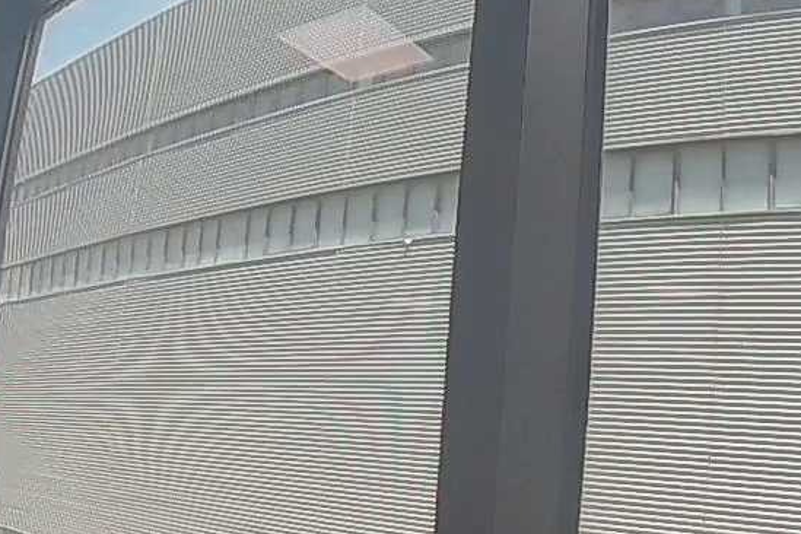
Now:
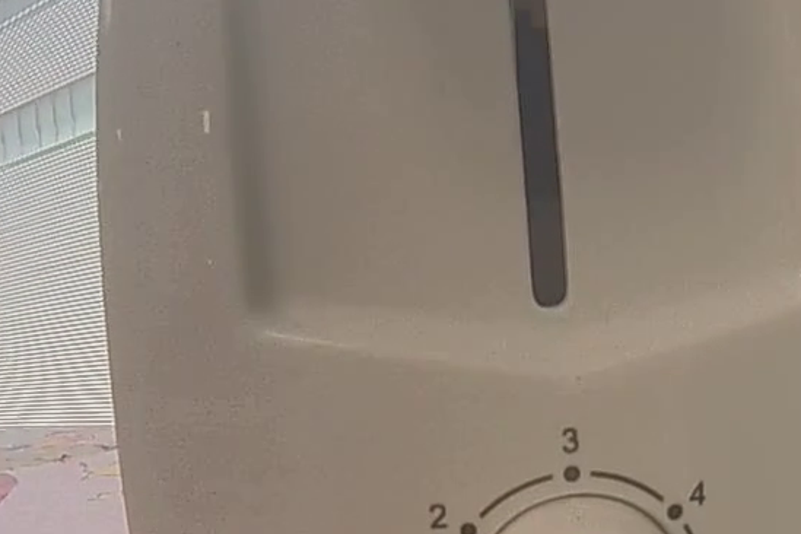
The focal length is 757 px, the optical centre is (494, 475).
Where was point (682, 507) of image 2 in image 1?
out of view
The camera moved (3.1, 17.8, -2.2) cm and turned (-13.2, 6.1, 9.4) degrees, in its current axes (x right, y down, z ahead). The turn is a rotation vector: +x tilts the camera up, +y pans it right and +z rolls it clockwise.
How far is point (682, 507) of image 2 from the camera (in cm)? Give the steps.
Same point in image 1: out of view, so can't triangulate
Depth by eye ≈ 9.9 cm
